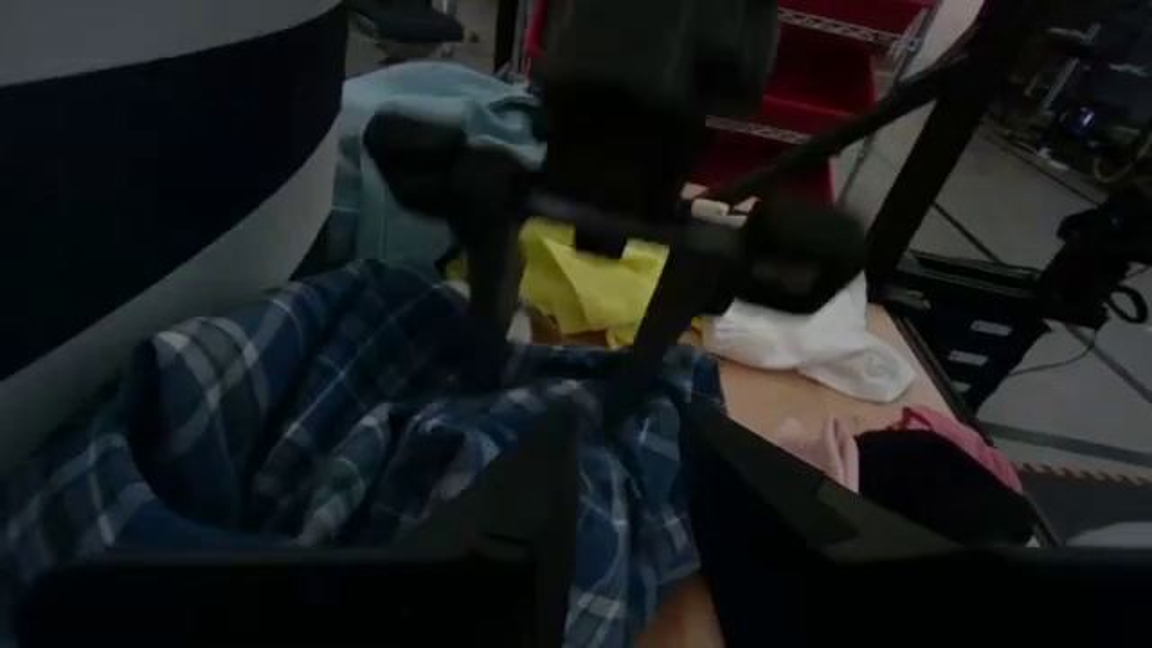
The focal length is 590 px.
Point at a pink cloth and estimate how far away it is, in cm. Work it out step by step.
Pixel: (922, 416)
Edges: (902, 414), (1012, 468)
Span in pixels = sqrt((1012 - 902)**2 + (468 - 414)**2) = 123 px
Actual span ~ 7.2 cm
Distance = focal length * actual span / span in pixels = 590 * 7.2 / 123 = 34.5 cm
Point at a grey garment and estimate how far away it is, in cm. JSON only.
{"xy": [438, 90], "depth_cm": 49.6}
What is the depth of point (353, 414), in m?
0.205
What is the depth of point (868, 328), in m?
0.574
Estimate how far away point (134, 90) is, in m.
0.144
